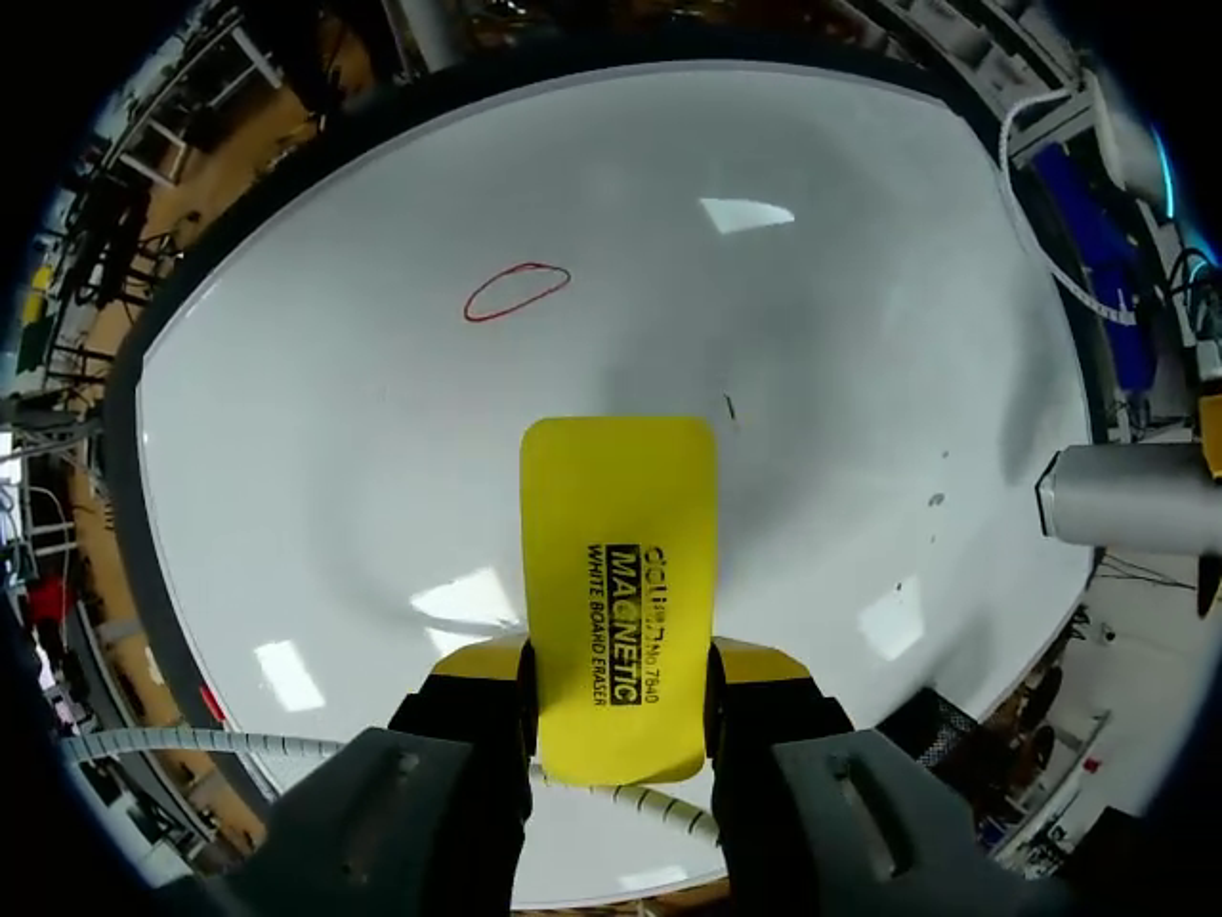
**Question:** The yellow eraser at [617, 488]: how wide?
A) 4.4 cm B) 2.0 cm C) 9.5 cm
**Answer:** A)

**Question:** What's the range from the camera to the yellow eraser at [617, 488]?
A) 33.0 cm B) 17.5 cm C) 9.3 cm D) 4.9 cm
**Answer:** C)

